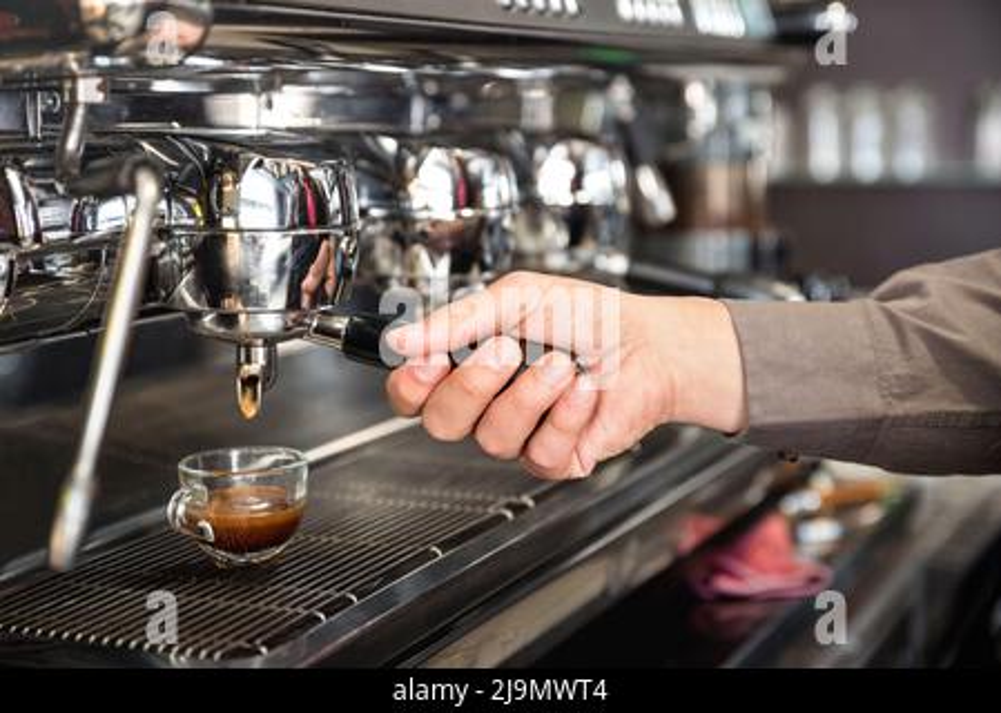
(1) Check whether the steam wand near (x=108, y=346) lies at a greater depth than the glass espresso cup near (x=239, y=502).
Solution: no
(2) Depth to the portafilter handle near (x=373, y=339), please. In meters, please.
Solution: about 1.076m
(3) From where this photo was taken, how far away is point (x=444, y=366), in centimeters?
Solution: about 109.1cm
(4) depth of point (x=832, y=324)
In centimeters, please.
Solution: about 124.1cm
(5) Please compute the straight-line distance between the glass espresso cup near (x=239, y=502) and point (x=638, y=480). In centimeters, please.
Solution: about 34.7cm
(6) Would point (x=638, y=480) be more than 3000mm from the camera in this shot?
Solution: no
